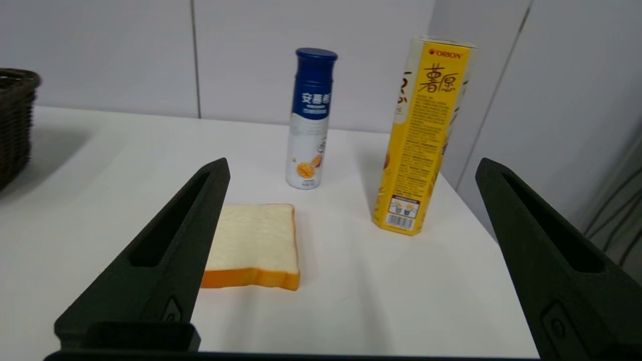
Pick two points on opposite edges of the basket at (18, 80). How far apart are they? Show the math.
Physical span ≈ 12.4 cm
Edges: (20, 69), (20, 171)
Span in pixels = 171 - 69 = 102 px
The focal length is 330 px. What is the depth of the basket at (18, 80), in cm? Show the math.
Depth = focal length × physical span / span in pixels = 330 × 12.4 / 102 = 40.1 cm
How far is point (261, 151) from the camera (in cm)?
53.2
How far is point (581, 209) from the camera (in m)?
0.822
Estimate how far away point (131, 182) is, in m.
0.420
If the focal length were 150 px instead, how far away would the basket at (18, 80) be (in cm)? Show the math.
Depth = focal length × physical span / span in pixels = 150 × 12.4 / 102 = 18.2 cm
